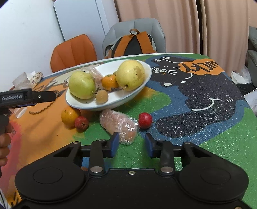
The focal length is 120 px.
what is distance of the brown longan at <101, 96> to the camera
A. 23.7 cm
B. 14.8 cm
A
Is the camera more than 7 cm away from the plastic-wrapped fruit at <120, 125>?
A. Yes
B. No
A
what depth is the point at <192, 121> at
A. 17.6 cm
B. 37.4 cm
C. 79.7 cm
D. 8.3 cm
A
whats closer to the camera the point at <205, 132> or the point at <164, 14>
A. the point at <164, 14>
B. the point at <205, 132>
B
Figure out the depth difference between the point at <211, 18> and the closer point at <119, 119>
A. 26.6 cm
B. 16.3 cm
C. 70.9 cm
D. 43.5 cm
C
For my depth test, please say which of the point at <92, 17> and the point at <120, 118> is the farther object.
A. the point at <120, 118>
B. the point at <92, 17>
B
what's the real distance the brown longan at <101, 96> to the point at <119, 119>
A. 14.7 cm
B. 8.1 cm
B
